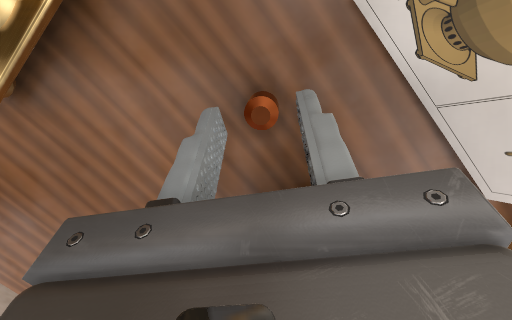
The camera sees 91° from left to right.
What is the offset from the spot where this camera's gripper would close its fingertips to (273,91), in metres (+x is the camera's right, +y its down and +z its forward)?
(0.010, -0.019, 0.021)

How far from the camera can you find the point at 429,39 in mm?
128

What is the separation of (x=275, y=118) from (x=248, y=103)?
0.063 ft

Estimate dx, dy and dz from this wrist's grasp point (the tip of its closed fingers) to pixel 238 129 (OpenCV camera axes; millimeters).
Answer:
(-15, 5, 35)

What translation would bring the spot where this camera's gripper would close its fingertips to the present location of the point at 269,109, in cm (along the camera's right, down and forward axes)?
(0.6, -0.3, 0.4)

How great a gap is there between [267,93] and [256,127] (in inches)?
0.96

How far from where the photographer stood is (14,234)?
0.822ft

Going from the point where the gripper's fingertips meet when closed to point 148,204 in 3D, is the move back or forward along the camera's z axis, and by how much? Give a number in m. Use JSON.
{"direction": "back", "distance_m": 0.062}

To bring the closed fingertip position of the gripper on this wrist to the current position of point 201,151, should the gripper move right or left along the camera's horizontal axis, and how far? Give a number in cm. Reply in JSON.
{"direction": "left", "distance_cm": 2.7}

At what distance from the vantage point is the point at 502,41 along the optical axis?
107mm

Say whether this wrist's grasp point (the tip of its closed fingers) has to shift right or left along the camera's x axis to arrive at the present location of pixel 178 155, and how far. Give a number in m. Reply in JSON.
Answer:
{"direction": "left", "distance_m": 0.037}

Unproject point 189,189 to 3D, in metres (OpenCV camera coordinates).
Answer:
(-0.025, 0.011, 0.096)

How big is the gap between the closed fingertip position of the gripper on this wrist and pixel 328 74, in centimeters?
5.5

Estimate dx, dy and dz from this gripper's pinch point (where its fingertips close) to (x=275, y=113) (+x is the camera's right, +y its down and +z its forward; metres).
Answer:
(0.010, -0.002, 0.007)

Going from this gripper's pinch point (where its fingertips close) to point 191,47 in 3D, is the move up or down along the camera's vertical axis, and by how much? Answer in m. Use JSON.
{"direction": "up", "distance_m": 0.046}

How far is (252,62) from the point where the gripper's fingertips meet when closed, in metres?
0.04

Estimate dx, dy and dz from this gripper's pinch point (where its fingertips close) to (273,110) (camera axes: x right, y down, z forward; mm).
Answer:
(9, -3, 6)

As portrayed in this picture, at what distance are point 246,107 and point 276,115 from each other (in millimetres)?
19

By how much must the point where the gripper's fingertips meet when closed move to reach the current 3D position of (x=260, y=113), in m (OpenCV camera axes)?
(0.001, -0.001, 0.005)

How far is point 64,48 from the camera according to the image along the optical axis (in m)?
0.17
